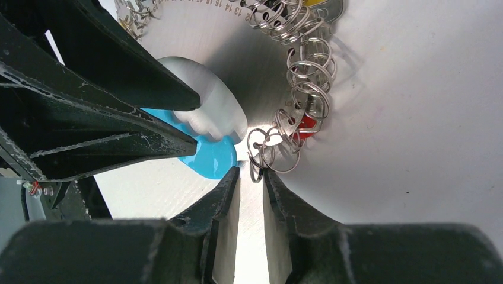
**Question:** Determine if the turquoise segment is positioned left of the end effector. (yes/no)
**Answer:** Yes.

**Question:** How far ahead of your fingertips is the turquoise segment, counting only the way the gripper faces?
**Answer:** 0.9 inches.

